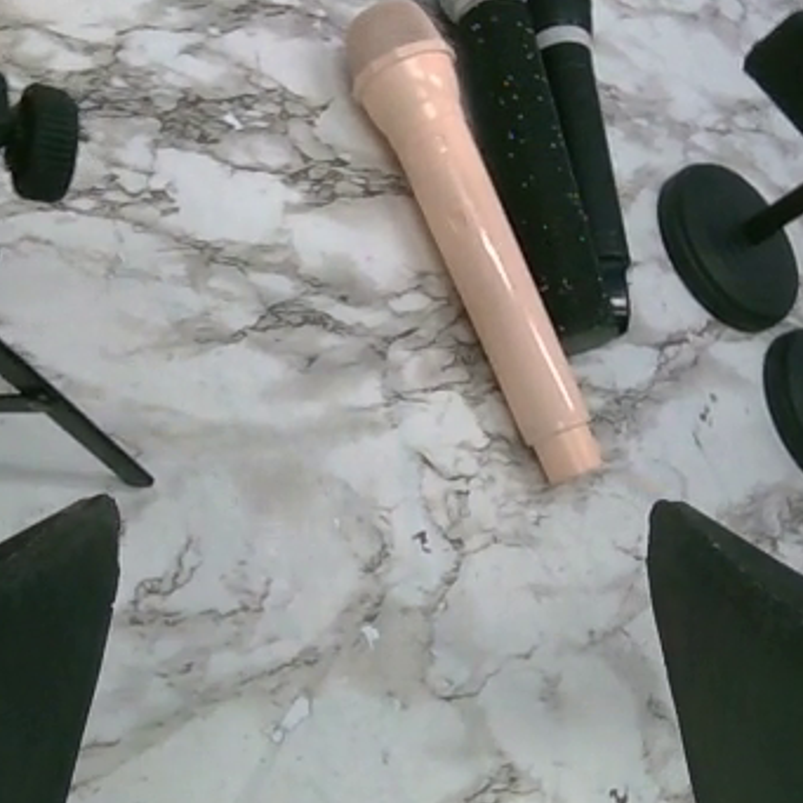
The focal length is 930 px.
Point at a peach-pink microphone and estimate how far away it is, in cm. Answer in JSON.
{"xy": [469, 229], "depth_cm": 41.1}
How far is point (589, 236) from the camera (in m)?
0.463
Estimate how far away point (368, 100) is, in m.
0.423
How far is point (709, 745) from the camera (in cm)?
11.6
